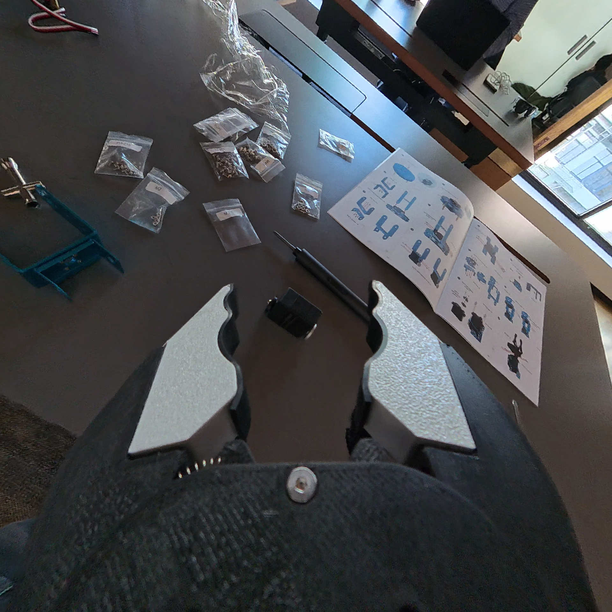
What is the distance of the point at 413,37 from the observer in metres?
1.060

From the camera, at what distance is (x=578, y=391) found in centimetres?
43.2

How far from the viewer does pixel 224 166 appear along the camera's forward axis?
0.309 meters

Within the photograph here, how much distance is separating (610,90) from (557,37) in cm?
73.4

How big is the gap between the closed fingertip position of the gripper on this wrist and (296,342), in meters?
0.122

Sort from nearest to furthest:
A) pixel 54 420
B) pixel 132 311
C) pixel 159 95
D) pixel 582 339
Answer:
1. pixel 54 420
2. pixel 132 311
3. pixel 159 95
4. pixel 582 339

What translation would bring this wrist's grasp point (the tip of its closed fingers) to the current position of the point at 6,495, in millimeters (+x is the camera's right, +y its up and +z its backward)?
(-932, -604, -648)

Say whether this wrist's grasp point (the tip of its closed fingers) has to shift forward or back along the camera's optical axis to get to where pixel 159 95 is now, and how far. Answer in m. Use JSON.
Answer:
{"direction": "forward", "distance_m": 0.161}

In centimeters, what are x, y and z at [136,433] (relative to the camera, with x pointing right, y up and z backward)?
(-4.2, -3.1, -6.3)

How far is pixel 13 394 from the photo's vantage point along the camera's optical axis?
169mm

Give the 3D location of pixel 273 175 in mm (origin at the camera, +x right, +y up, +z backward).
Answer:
(-43, 171, -337)

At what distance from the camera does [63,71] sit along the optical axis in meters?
0.274

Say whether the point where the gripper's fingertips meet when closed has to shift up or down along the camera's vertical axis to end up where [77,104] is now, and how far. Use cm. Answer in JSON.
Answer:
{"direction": "up", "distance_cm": 19.5}

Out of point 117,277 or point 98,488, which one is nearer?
point 98,488

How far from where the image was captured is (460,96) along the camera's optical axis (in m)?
1.019

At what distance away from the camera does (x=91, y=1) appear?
0.326 metres

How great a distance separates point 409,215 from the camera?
0.416 m

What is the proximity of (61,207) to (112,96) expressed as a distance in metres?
0.175

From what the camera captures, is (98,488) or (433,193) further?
(433,193)

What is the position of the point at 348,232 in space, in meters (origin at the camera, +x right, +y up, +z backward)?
(0.060, 0.103, -0.357)

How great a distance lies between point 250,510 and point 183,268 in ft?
0.778

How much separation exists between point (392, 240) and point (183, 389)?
36.5cm

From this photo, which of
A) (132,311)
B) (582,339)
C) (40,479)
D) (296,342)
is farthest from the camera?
(40,479)

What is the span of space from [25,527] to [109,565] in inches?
21.29

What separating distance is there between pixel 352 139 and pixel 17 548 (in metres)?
0.764

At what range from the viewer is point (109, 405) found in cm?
7.0
